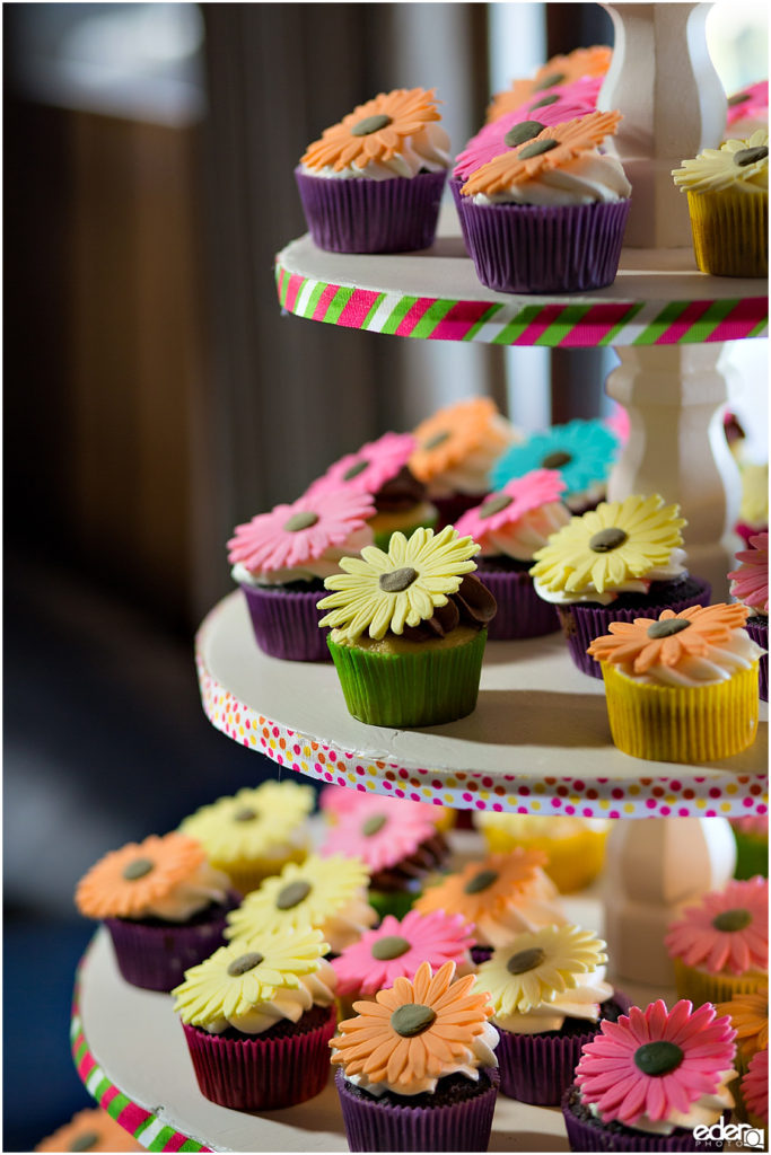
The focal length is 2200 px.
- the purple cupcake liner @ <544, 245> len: 0.062m
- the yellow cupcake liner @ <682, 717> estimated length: 0.060m
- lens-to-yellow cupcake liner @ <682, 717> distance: 0.875m
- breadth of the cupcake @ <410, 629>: 0.069m
